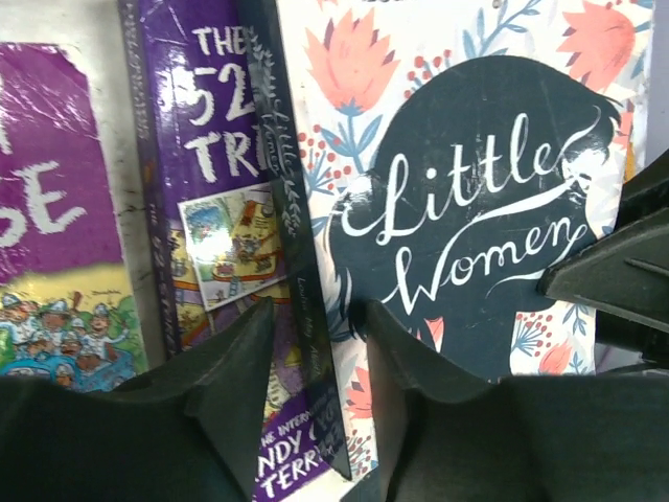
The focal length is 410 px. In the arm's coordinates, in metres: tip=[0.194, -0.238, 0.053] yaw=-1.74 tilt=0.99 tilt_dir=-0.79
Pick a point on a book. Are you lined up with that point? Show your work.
Book: at (70, 334)
Going straight down, the gripper lands at: (319, 307)
Error right in the picture: about -0.076 m
Error up in the picture: about 0.003 m
Picture right, in the arm's axes = (cos(yaw), sin(yaw)) = (cos(-1.74), sin(-1.74)) = (-0.168, -0.986)
Picture up, in the arm's axes = (-sin(yaw), cos(yaw)) = (0.986, -0.168)
Move = error right * picture right + error up * picture up = -0.076 * (-0.168, -0.986) + 0.003 * (0.986, -0.168) = (0.016, 0.074) m
New position = tip + move = (0.194, -0.238) + (0.016, 0.074) = (0.210, -0.164) m
Distance to move = sqrt(0.016^2 + 0.074^2) = 0.076 m
Lined up (within 0.02 m)? 0.076 >= 0.02, so no
